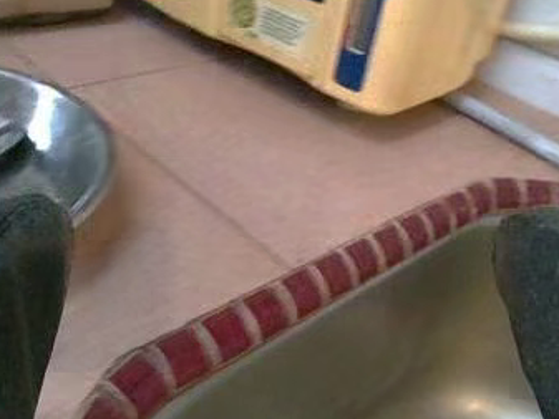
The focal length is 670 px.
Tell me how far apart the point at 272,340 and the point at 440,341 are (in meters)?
0.150

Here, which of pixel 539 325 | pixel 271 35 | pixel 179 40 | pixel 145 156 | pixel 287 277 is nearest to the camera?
pixel 539 325

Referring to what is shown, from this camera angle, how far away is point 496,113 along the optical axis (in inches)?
15.94

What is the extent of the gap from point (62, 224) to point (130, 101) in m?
0.272

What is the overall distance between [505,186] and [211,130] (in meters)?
0.157

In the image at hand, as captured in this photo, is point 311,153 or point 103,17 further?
point 103,17

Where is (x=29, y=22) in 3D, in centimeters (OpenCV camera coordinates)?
(-16.0, -11.9, 41.4)

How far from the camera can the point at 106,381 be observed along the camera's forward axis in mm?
204

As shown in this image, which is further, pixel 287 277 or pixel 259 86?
pixel 259 86

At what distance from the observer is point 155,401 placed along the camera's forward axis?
21.0 cm

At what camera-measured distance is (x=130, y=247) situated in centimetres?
25.9

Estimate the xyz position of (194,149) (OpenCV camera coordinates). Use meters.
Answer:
(-0.042, -0.030, 0.328)

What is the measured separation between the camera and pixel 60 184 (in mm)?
262

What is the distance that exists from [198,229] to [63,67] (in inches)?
6.56

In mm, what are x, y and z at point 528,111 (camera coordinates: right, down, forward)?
(160, -64, 440)

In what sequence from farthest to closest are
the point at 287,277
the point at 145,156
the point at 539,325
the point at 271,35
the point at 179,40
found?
the point at 179,40
the point at 271,35
the point at 145,156
the point at 287,277
the point at 539,325

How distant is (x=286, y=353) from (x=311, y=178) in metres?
0.101

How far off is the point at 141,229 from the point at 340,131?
146 millimetres

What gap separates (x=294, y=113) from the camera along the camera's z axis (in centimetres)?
38.1

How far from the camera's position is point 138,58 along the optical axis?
1.334 feet

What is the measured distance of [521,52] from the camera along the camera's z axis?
17.54 inches

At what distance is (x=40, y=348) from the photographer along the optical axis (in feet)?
0.287

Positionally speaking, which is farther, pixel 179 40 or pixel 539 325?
pixel 179 40
